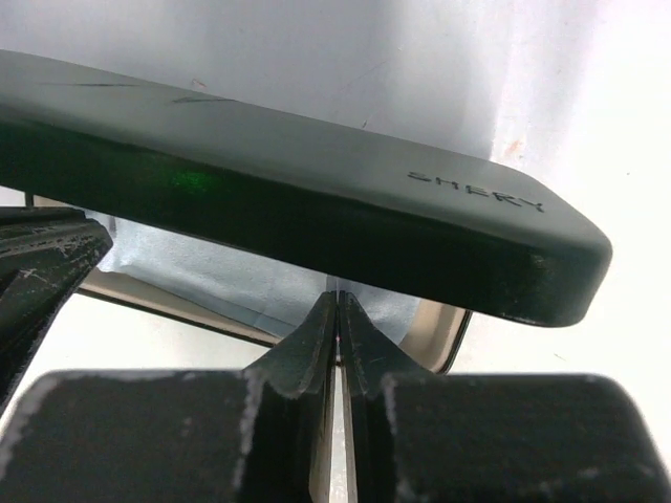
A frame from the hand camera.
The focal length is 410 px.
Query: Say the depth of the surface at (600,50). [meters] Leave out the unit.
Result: 0.12
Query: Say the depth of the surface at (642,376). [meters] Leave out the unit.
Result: 0.15
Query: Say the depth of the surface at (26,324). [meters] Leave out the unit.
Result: 0.12
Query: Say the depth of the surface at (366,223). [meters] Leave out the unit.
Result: 0.06
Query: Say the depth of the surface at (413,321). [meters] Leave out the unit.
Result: 0.15
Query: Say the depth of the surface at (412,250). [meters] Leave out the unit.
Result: 0.06
